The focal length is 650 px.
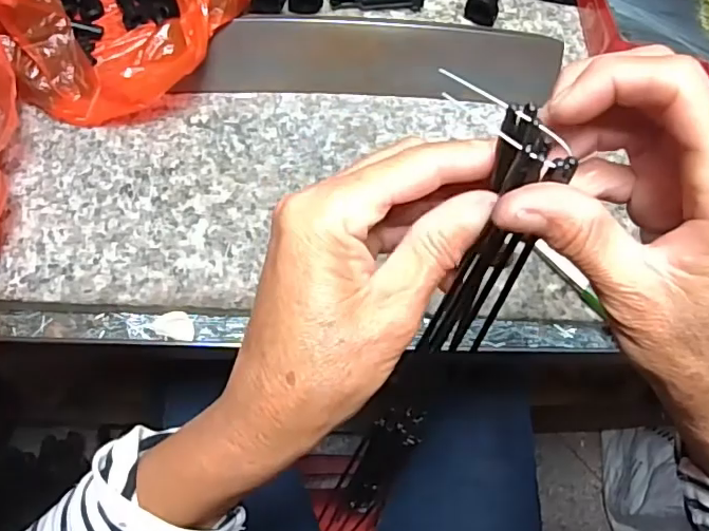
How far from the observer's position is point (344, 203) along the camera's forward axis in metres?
0.20

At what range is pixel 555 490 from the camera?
3.557 ft

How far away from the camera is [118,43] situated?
0.42 meters

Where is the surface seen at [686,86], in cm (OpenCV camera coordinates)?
(8.8, -4.9, 15.2)

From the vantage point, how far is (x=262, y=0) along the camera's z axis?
16.64 inches

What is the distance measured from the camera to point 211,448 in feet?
0.68

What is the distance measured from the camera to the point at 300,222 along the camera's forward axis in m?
0.20

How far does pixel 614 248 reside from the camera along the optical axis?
177 millimetres

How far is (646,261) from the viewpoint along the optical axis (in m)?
0.18

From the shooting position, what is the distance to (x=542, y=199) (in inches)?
6.76

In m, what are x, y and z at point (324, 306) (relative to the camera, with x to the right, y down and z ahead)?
(-0.009, 0.012, 0.194)

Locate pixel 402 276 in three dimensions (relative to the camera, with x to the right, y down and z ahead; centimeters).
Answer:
(1.5, 0.3, 20.5)
